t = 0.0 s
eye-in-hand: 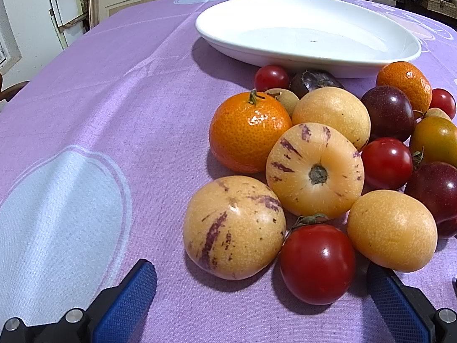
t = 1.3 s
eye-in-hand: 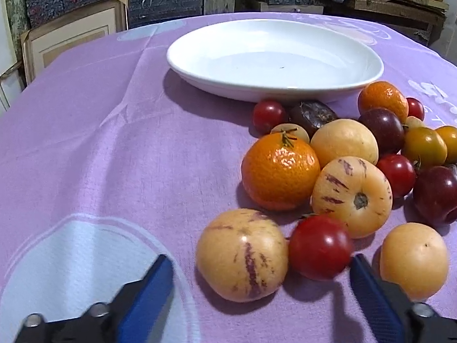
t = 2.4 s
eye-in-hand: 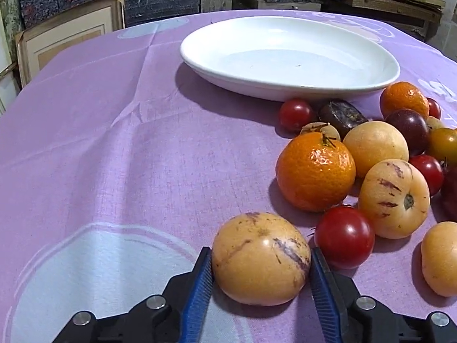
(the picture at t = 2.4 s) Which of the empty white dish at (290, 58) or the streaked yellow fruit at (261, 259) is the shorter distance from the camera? The streaked yellow fruit.
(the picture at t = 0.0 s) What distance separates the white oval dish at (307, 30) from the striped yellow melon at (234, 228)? 11.8 inches.
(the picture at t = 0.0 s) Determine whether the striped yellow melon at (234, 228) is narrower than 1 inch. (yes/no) No.
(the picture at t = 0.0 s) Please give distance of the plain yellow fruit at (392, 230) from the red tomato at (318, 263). 1.2 inches.
